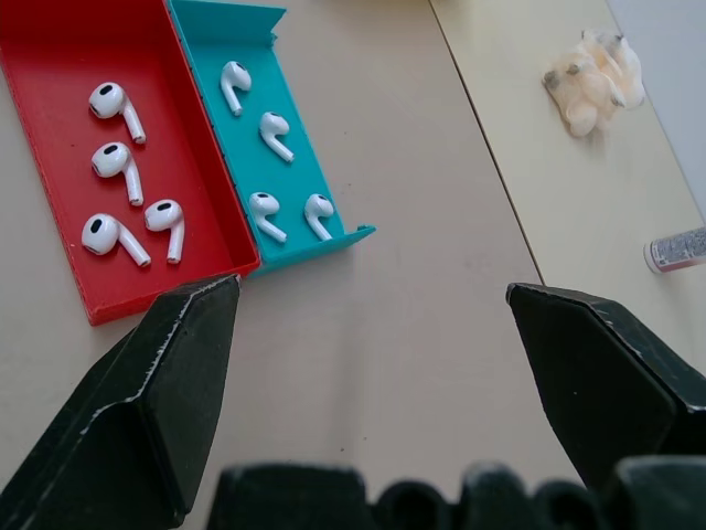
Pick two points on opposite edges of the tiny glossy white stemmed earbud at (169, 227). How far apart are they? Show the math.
Real size ≈ 2.4 cm
Edges: (155, 204), (182, 248)
Apparent size = √((182 - 155)² + (248 - 204)²) = 52 px
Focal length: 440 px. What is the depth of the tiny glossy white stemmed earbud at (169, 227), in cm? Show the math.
Depth = focal length · real size / apparent size = 440 · 2.4 / 52 = 20.3 cm
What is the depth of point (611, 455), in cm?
7.0
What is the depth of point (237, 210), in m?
0.208
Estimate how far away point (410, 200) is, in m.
0.310
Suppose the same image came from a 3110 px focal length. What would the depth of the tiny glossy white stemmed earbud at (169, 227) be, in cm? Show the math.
Depth = focal length · real size / apparent size = 3110 · 2.4 / 52 = 143.5 cm
